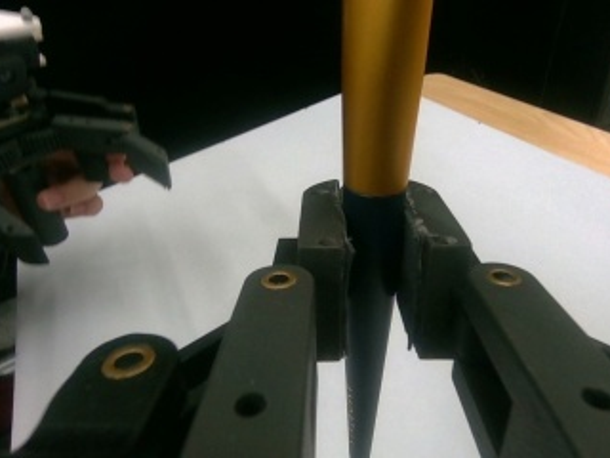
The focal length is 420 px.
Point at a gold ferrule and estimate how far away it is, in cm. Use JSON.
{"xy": [386, 23], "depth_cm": 7.0}
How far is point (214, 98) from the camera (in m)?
0.829
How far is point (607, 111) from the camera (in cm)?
136.7
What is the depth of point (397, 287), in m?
0.100
